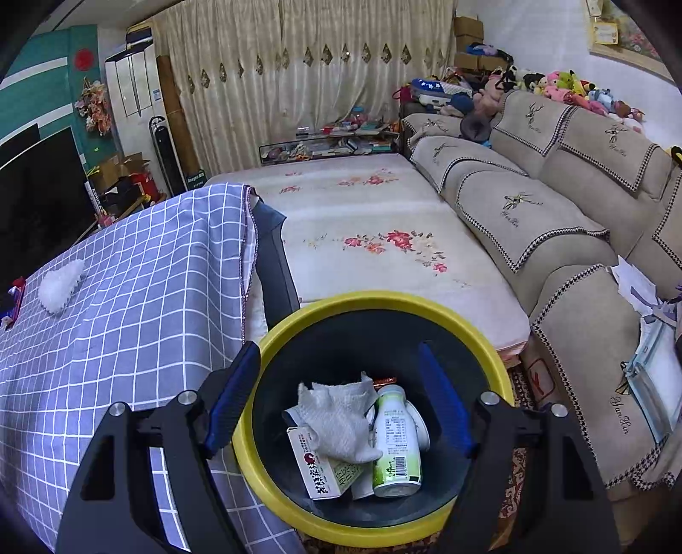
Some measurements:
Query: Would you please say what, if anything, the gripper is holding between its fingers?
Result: It isn't gripping anything
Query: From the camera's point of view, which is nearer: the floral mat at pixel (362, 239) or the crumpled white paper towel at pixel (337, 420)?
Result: the crumpled white paper towel
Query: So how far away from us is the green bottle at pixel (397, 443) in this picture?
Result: 9.4 inches
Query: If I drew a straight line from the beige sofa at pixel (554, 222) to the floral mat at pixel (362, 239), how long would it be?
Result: 32.3 inches
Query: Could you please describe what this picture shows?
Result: A two-fingered gripper is held over an open round container with a can and crumpled white material inside, in a living room with a beige sofa, a checked cloth and a row of stuffed toys.
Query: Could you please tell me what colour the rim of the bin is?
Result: Yellow
